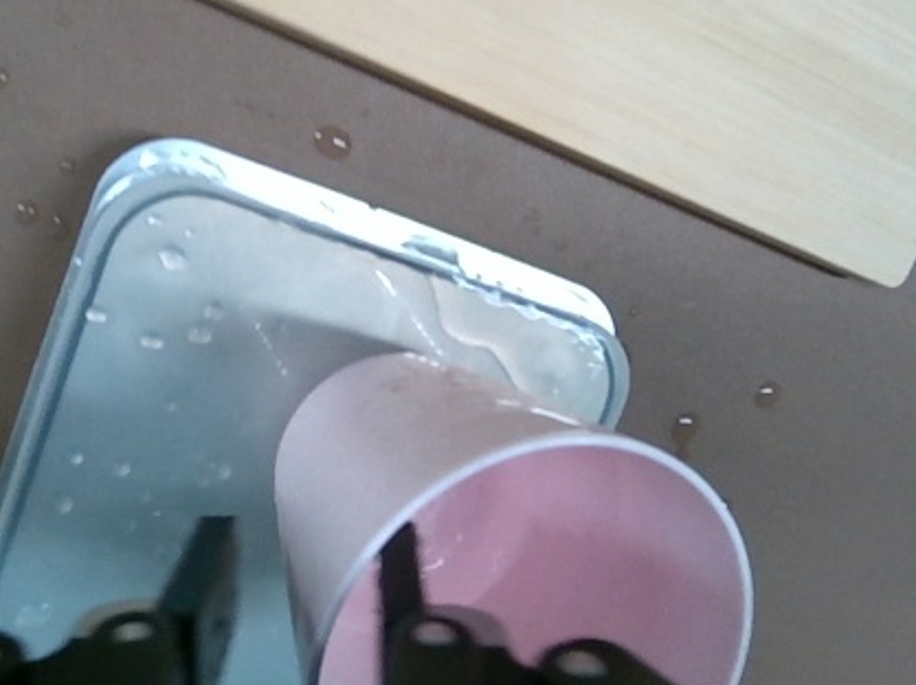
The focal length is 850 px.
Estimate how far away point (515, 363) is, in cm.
21.2
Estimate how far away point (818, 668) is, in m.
0.314
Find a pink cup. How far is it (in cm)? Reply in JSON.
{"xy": [563, 528], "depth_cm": 18.8}
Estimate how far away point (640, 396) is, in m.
0.270
